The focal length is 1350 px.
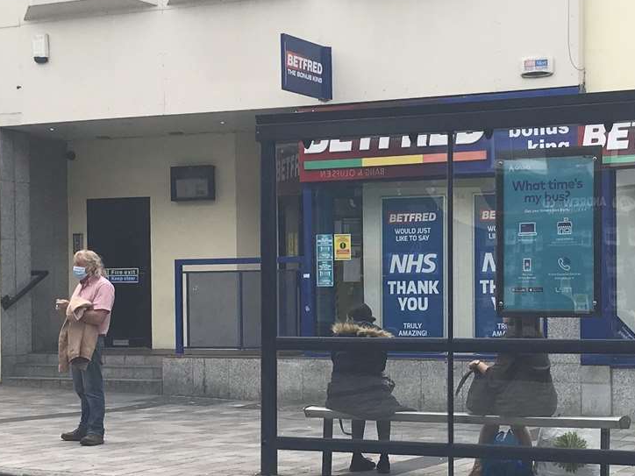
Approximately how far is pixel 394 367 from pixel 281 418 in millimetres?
3284

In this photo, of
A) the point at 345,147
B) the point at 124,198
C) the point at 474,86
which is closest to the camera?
the point at 345,147

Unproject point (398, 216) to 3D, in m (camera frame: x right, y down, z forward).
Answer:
(0.59, -0.16, 9.89)

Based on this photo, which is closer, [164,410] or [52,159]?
[164,410]

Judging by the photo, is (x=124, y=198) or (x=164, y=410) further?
(x=124, y=198)

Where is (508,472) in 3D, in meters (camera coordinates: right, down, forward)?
(1.34, 1.64, 9.61)

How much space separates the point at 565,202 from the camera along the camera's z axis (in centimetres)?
916

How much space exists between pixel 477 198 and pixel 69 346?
165 inches

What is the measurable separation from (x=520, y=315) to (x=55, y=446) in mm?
4756

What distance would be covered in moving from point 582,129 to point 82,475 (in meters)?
4.52

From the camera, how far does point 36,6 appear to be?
17086 millimetres

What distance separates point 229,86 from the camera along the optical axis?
52.6ft

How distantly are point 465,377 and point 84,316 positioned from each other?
3745 mm

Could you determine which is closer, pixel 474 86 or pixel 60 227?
pixel 474 86

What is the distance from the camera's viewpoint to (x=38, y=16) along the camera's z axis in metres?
17.2

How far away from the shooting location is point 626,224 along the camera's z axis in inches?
357

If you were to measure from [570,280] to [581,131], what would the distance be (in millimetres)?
1020

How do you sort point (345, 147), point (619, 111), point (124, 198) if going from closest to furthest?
point (619, 111), point (345, 147), point (124, 198)

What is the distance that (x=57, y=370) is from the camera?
1758cm

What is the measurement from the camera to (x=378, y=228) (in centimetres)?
982

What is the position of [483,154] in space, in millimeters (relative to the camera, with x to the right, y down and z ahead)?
(1137, -572, 9250)

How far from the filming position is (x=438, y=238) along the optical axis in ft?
31.7

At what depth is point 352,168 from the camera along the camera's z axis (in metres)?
10.2
